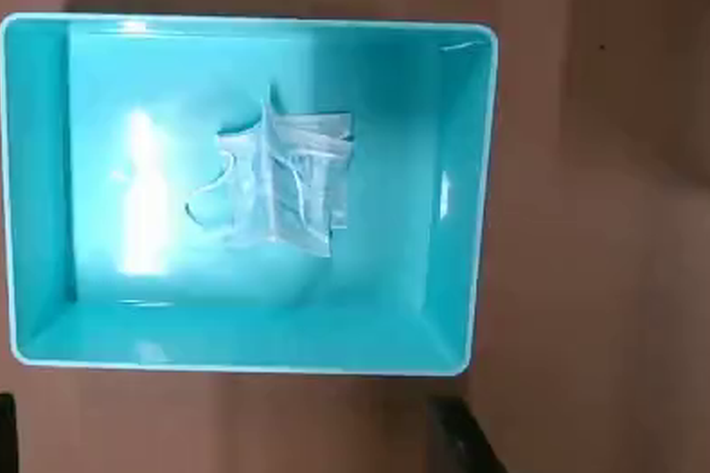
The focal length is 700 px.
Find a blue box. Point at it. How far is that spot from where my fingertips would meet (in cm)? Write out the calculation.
Where the fingertips would meet: pixel (226, 407), depth ≈ 15.6 cm
Blue box: pixel (119, 103), depth ≈ 55.3 cm
Forward = object depth - fingertip depth = 55.3 - 15.6 = 39.7 cm
Right of the fingertips ≈ -10.6 cm
Down from the fingertips ≈ -11.2 cm
Distance = √(forward² + right² + down²) = √(39.7² + (-10.6)² + (-11.2)²) = 42.6 cm
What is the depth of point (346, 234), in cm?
57.2
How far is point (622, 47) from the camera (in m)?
0.545
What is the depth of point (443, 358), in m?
0.503
